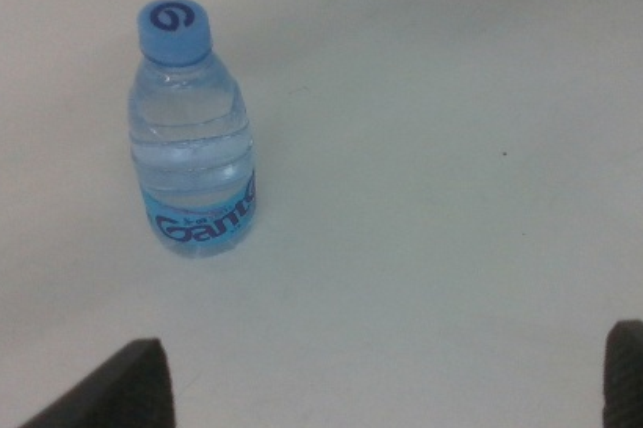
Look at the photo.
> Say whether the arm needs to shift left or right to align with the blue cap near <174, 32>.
My answer: left.
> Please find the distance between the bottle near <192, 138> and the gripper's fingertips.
Estimated at 24.6 centimeters.
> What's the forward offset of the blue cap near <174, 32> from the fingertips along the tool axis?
The blue cap near <174, 32>: 21.6 centimeters.
